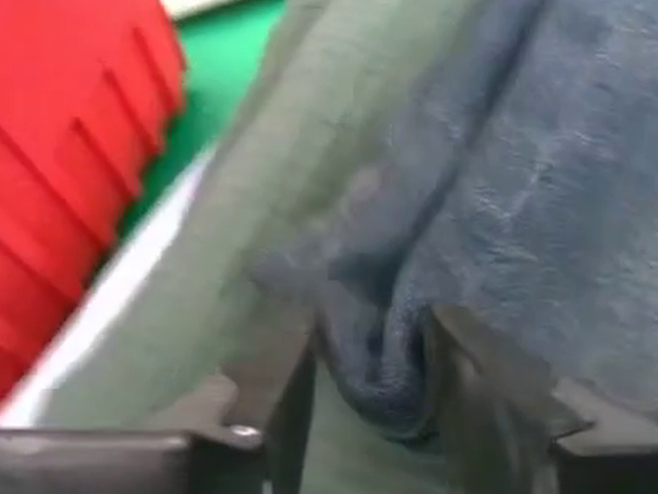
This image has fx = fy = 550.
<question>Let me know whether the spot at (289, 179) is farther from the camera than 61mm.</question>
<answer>Yep</answer>
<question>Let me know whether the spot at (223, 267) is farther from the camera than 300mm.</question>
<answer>Nope</answer>
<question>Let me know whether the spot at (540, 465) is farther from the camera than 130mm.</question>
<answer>Nope</answer>
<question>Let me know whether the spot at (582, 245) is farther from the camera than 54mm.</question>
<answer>Yep</answer>
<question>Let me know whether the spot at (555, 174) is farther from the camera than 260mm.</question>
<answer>Nope</answer>
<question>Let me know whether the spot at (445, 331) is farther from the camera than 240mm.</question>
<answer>Nope</answer>
